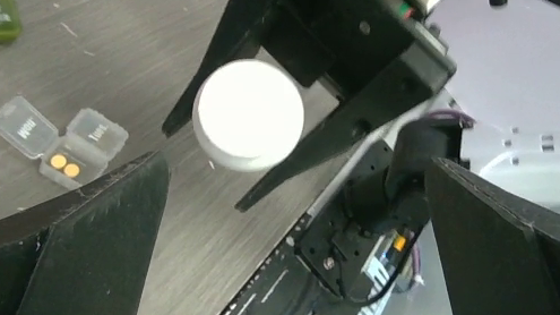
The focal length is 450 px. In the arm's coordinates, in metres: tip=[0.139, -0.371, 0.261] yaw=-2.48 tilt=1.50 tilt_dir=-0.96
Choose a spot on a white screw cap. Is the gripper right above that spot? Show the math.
White screw cap: at (248, 118)
Where the gripper would land: (99, 291)
Gap right in the image ≈ -0.006 m (as if seen from straight overhead; perspective puts the point's pixel right of the landing spot)
Gap up in the image ≈ 0.029 m
Image right, in the arm's axes = (cos(yaw), sin(yaw)) = (cos(-2.48), sin(-2.48)) = (-0.789, -0.614)
Image up, in the arm's axes = (-sin(yaw), cos(yaw)) = (0.614, -0.789)
Move = gap right × image right + gap up × image up = -0.006 × (-0.789, -0.614) + 0.029 × (0.614, -0.789) = (0.023, -0.019) m
Target = tip + move = (0.139, -0.371) + (0.023, -0.019) = (0.162, -0.390) m
Length of the move = √(0.023² + (-0.019)²) = 0.030 m
Lined up (within 0.02 m)? 0.030 ≥ 0.02, so no
